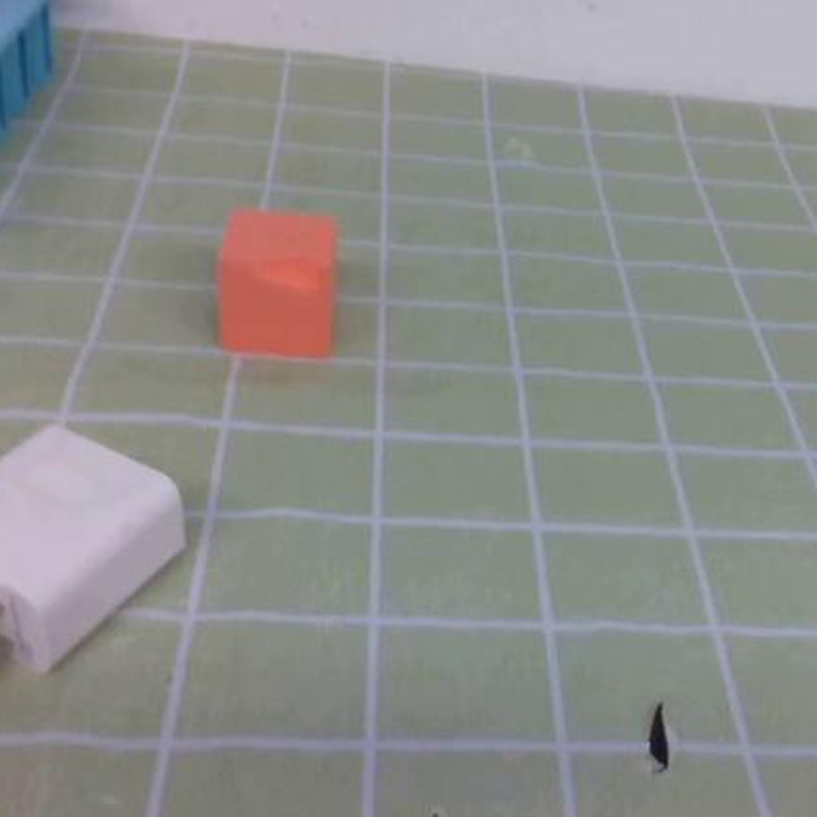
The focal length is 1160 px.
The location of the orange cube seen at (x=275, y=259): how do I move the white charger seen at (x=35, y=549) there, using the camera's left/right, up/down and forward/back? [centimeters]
Right: 3.7 centimeters / up: 8.9 centimeters / forward: 9.9 centimeters.

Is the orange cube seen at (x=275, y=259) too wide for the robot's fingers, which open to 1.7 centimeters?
Yes.

